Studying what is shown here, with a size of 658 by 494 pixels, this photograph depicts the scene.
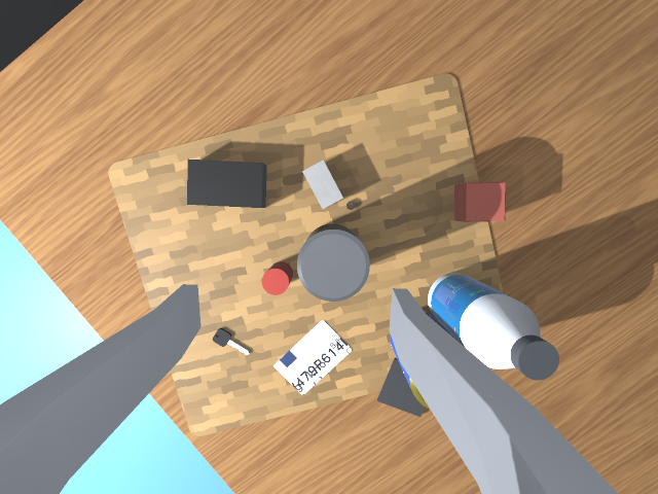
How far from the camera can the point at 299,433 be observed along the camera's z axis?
1.615 feet

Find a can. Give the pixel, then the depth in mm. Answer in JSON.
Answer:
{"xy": [333, 263], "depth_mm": 344}

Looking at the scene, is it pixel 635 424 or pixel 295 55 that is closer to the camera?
pixel 295 55

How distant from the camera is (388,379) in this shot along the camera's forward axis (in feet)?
1.569

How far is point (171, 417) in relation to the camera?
489 mm

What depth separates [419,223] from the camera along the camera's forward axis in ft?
1.517

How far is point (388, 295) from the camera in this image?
18.56 inches

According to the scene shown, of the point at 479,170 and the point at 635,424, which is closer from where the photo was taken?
the point at 479,170

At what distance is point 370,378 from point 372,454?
103 millimetres

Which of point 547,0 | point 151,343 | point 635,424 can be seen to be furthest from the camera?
point 635,424

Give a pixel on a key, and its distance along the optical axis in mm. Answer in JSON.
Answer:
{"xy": [227, 341], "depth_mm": 473}

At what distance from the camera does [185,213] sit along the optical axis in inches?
18.12

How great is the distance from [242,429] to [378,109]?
0.429m

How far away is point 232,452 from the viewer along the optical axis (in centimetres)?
49.5

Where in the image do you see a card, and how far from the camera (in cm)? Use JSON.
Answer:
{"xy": [313, 357], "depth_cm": 47.8}

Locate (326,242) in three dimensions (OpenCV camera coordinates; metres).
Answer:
(-0.002, -0.004, 0.342)

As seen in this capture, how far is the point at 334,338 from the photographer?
0.476 m

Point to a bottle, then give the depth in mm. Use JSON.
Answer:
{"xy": [492, 326], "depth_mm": 319}

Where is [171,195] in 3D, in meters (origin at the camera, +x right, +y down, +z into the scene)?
(-0.188, -0.062, 0.458)

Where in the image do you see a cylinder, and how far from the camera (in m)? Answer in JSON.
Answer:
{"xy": [278, 278], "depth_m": 0.416}

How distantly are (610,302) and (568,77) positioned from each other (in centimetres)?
27.5

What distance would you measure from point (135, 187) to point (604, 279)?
0.578 metres

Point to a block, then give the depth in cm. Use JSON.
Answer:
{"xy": [323, 184], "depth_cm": 43.0}
